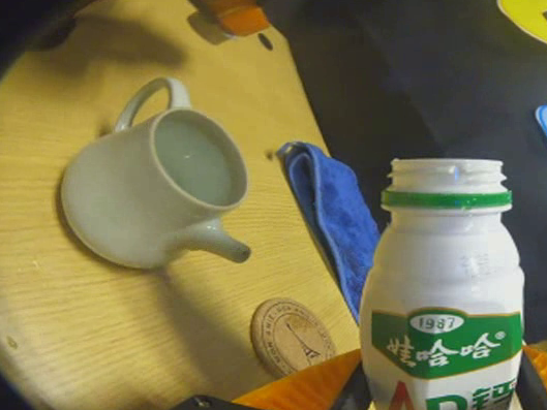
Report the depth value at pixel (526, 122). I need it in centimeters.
48.1
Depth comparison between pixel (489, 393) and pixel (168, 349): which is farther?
pixel (168, 349)
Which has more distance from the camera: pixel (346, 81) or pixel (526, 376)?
pixel (346, 81)
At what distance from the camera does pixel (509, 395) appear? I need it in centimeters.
8.0
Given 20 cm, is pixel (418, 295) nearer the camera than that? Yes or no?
yes
